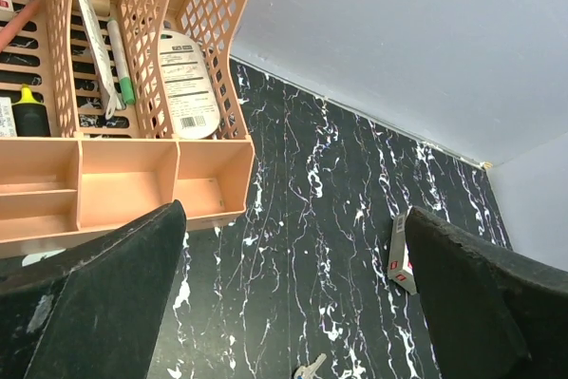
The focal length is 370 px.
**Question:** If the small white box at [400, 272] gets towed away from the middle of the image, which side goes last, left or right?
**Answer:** left

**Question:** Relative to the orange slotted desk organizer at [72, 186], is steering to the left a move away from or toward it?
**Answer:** toward

